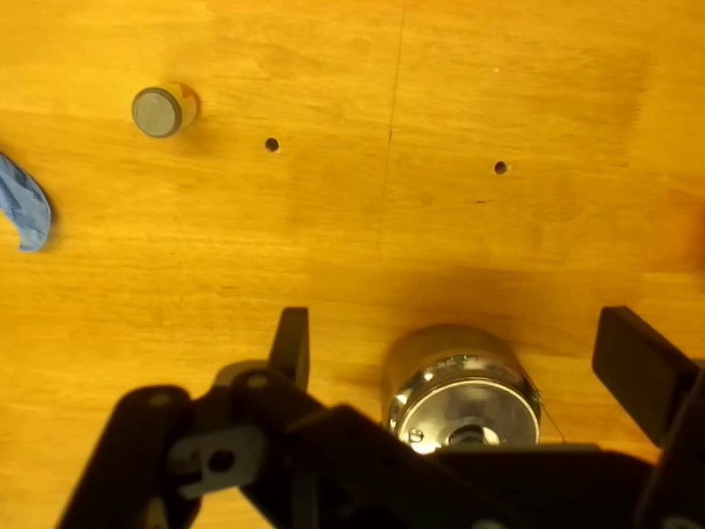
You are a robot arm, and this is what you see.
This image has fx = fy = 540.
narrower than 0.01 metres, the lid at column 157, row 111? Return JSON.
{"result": false}
